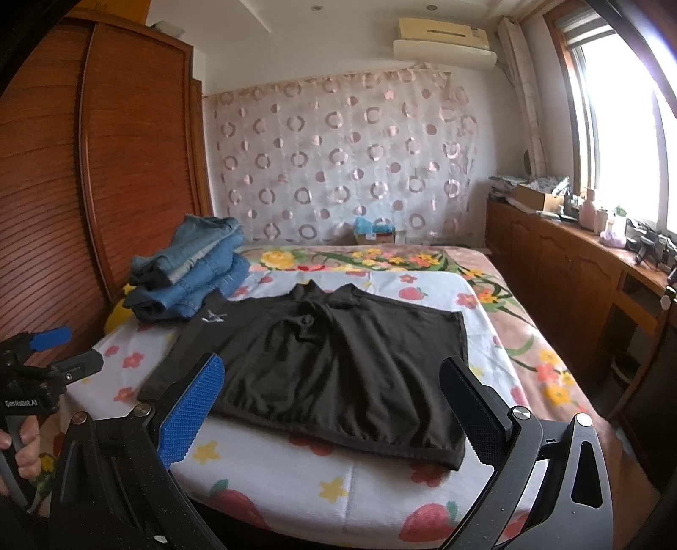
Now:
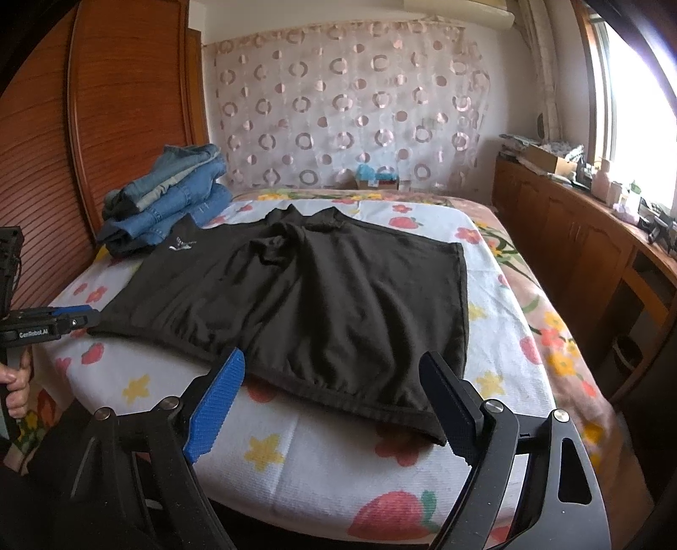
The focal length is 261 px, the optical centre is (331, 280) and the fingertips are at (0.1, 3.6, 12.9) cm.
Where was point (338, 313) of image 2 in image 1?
[372, 384]
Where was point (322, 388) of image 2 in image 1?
[369, 441]
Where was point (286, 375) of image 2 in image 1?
[340, 433]
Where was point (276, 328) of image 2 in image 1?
[326, 399]
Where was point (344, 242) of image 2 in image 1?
[365, 319]
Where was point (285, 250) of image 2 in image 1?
[316, 327]
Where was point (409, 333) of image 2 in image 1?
[427, 396]
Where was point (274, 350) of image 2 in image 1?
[328, 416]
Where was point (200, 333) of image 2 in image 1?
[259, 404]
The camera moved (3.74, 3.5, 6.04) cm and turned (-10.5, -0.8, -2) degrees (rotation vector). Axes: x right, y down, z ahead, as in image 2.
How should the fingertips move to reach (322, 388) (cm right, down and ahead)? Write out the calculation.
In image 1: (369, 441)
Lens distortion: too large to triangulate
Depth by eye ≈ 15.4 cm
Right of the camera ≈ -0.6 cm
Down from the camera ≈ 6.8 cm
Offset = (right, down, depth) - fingertips = (-0.6, 6.8, 15.4) - (0.1, 3.6, 12.9) = (-0.7, 3.2, 2.5) cm
Between the fingers? no
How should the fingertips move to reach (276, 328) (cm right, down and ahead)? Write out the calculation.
In image 1: (326, 399)
Lens distortion: small
Without the rotation = (326, 399) rotated by (10.5, 0.8, 2) degrees = (327, 345)
Disparity in x = 327 - 276 = 51 px
Pixels from centre = 327 - 331 = -4 px
Depth = (focal length · move right - pixels from centre · move ahead) / disparity = (261 · 3.74 - (-4) · 6.04) / 51 = (976.14 - (-24.16)) / 51 = 1000.3 / 51 = 19.6 cm
Right of the camera = (x - centre x) · depth / focal length = (276 - 331) · 19.6 / 261 = -4.1 cm
Down from the camera = (y - centre y) · depth / focal length = (328 - 280) · 19.6 / 261 = 3.6 cm
Offset = (right, down, depth) - fingertips = (-4.1, 3.6, 19.6) - (0.1, 3.6, 12.9) = (-4.2, 0.0, 6.7) cm
Between the fingers? no
